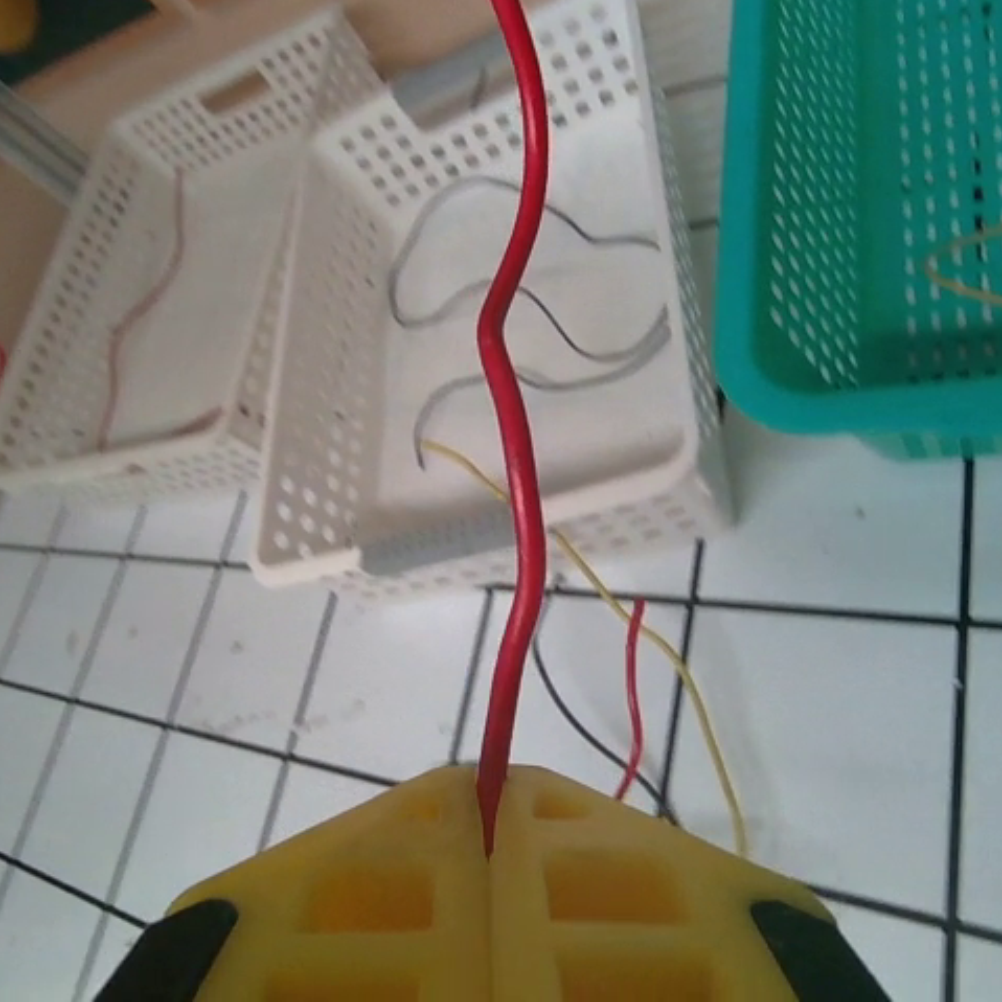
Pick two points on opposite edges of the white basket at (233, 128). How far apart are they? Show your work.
Physical size ~ 34.1 cm
Opposite edges: (104, 499), (243, 51)
Size in pixels = sqrt((243 - 104)**2 + (499 - 51)**2) = 469 px
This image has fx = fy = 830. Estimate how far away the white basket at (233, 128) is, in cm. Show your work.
Depth = focal length * physical size / size in pixels = 830 * 34.1 / 469 = 60.3 cm
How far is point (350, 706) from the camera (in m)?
0.420
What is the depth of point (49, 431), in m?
0.602
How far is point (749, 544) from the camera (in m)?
0.345
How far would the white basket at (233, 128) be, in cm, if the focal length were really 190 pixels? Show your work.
Depth = focal length * physical size / size in pixels = 190 * 34.1 / 469 = 13.8 cm
